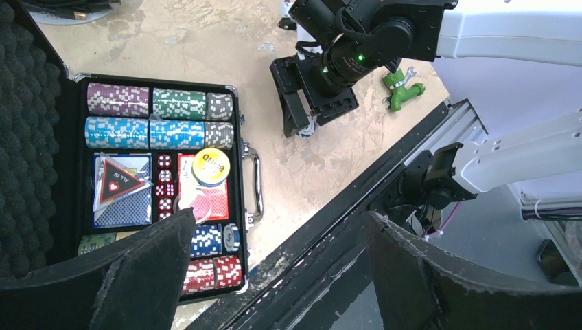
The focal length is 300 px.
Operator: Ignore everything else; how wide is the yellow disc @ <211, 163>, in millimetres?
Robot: Roughly 49 millimetres.
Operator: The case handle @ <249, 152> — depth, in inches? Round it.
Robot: Estimated at 18 inches.
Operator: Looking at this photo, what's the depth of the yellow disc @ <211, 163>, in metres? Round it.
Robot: It's 0.40 metres away.
